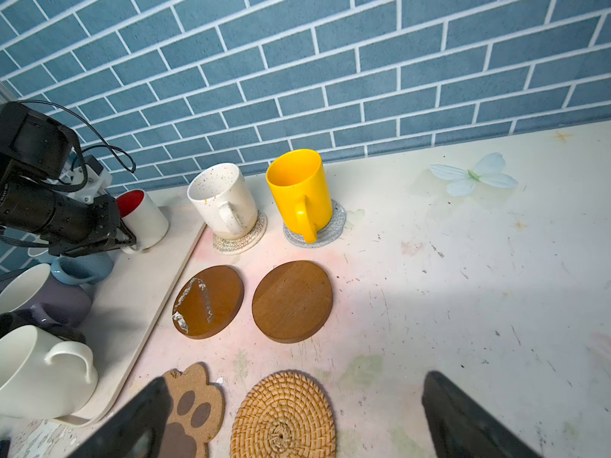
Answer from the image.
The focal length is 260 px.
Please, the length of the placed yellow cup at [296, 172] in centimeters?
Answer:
11.9
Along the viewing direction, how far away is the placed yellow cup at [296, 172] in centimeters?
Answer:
40.0
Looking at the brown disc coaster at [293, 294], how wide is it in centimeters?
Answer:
10.9
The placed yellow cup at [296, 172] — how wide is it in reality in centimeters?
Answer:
7.5
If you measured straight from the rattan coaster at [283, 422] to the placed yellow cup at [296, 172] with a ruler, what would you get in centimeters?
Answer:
30.3
